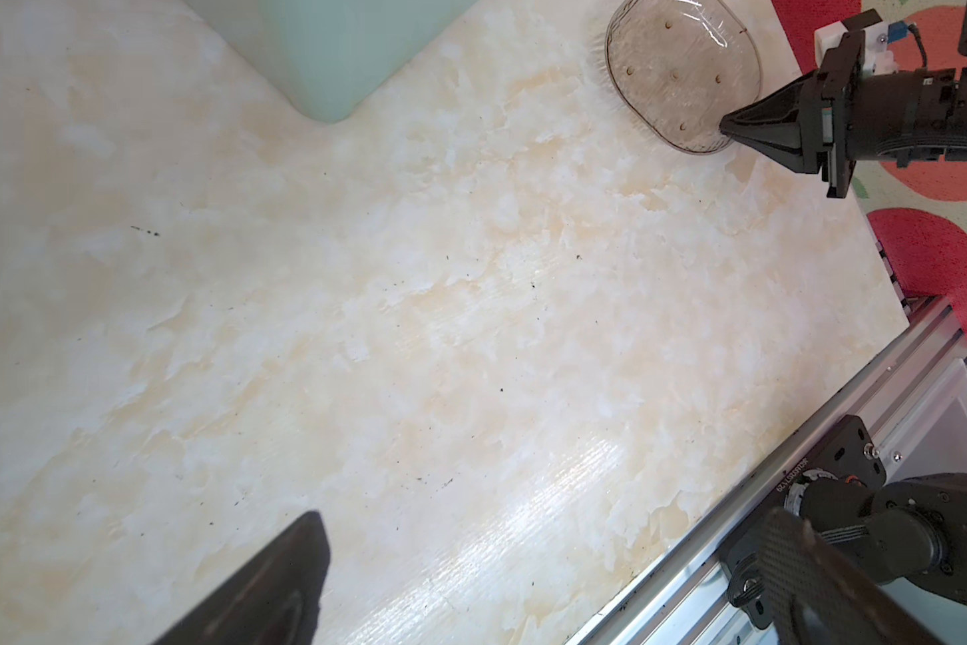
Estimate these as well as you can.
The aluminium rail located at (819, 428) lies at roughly 42.4 centimetres from the camera.
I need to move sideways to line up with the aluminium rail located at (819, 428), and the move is 26.3 centimetres to the right.
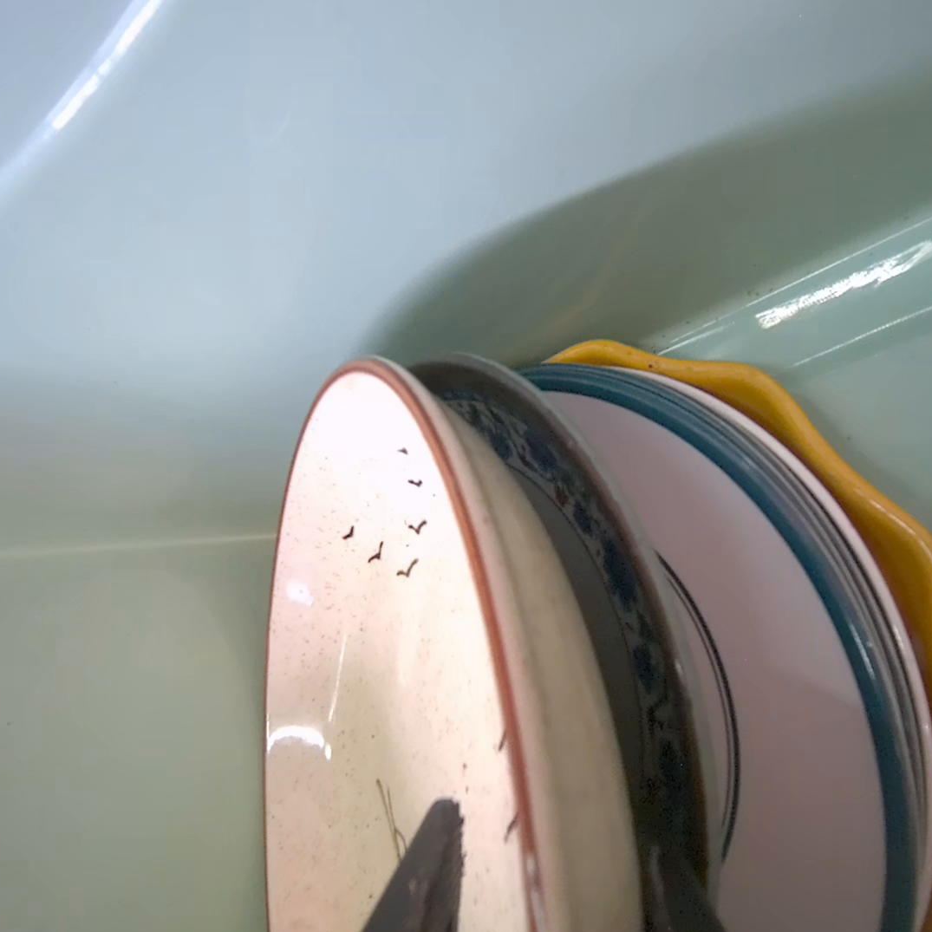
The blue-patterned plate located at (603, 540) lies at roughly 8.6 centimetres from the camera.
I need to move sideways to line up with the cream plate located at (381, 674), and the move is 4.0 centimetres to the left.
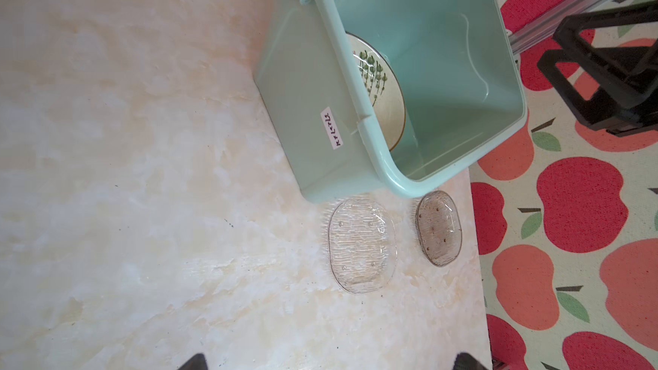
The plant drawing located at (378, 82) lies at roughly 40.4 centimetres from the camera.
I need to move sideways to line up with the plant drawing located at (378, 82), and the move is 8.1 centimetres to the right.
